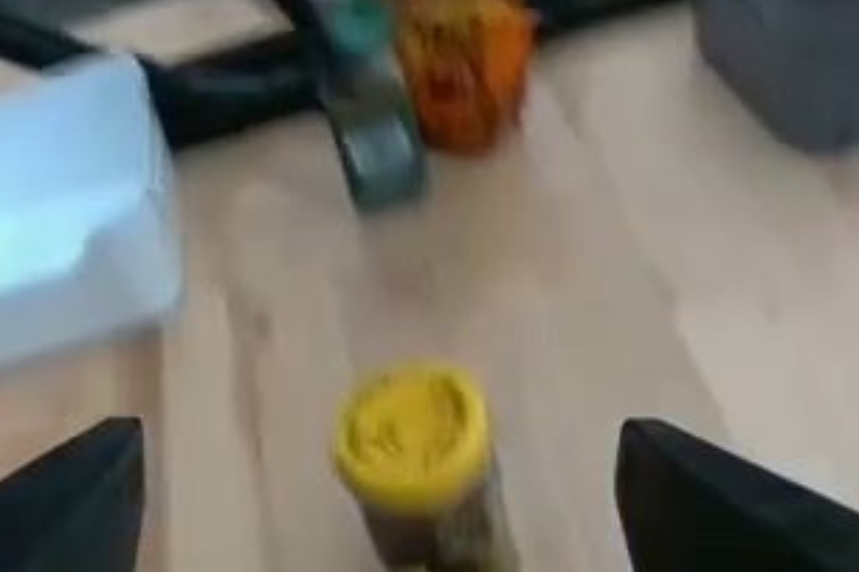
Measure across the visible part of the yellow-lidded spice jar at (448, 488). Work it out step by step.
Actual span: about 4.2 cm
Edge pixels: (363, 506), (498, 478)
Span in pixels = sqrt((498 - 363)^2 + (506 - 478)^2) = 138 px
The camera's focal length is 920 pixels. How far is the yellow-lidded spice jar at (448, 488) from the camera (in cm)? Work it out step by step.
Distance from the camera = focal length * actual span / span in pixels = 920 * 4.2 / 138 = 28.0 cm
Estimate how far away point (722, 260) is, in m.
0.409
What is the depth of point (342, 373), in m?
0.425
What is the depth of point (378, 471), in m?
0.268
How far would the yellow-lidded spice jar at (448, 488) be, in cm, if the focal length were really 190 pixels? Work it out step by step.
Distance from the camera = focal length * actual span / span in pixels = 190 * 4.2 / 138 = 5.8 cm
